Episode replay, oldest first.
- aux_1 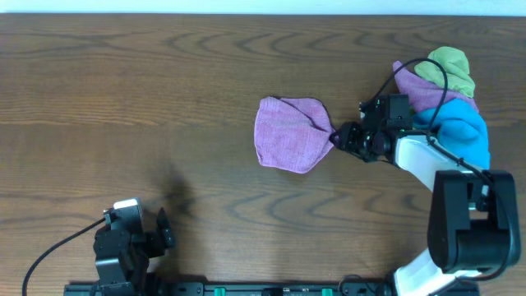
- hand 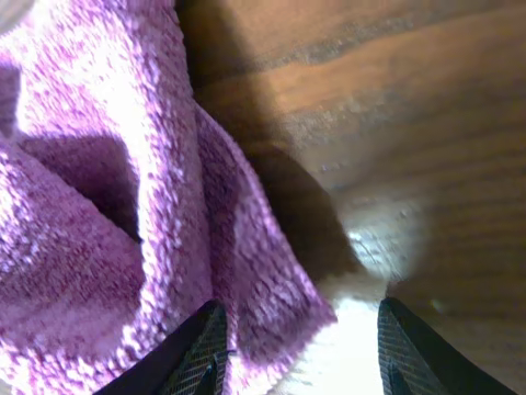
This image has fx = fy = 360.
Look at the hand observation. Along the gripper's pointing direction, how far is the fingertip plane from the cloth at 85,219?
26 mm
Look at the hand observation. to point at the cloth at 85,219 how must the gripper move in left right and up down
67 mm left, 18 mm up
